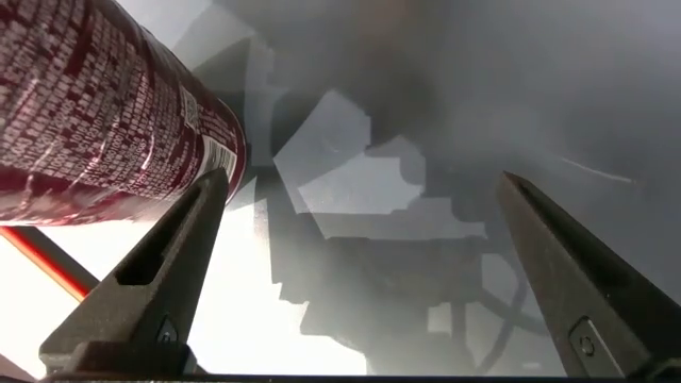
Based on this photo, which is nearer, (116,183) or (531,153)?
(116,183)

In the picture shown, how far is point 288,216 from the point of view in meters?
0.183

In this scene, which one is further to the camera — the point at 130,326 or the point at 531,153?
the point at 531,153

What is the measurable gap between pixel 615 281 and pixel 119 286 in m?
0.108

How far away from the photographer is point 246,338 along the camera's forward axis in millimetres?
179

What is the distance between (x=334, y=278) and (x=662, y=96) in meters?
0.191

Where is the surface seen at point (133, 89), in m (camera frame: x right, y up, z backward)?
(-0.052, 0.025, -0.087)

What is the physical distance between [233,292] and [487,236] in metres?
0.135

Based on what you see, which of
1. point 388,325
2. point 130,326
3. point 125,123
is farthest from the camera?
point 388,325

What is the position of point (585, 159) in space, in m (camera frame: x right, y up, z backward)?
(0.130, 0.017, -0.182)

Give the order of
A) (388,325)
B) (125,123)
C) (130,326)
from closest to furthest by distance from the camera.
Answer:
(130,326) < (125,123) < (388,325)

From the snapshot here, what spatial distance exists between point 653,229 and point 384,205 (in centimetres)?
13.5

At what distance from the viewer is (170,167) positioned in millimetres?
112

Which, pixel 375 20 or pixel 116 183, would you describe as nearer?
pixel 116 183

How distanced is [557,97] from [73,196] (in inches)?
8.35

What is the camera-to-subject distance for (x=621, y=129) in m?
0.178

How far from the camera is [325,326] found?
0.575 feet

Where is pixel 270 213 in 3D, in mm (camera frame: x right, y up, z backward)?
(-36, -12, -184)

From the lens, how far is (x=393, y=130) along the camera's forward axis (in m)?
0.189

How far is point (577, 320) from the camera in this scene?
79 mm

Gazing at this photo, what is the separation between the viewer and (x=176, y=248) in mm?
83

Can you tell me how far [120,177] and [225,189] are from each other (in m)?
0.038

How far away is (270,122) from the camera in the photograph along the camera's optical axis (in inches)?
7.54
